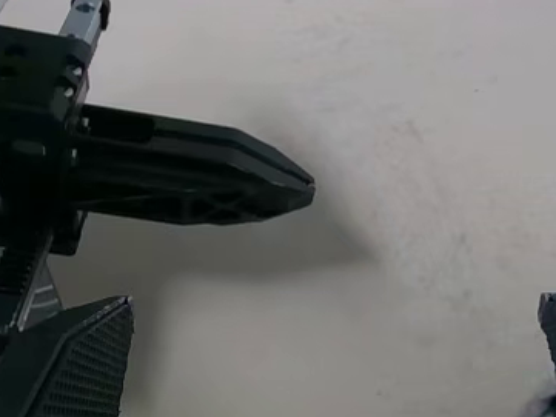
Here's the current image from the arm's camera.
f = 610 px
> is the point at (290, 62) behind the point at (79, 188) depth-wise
Yes
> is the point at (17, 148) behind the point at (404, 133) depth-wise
No
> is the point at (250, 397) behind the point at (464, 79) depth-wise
No
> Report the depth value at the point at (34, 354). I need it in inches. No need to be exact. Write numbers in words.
Three inches
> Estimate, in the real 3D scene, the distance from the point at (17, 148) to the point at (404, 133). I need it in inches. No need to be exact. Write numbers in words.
Six inches
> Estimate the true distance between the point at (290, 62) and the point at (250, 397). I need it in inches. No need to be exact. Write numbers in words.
Seven inches
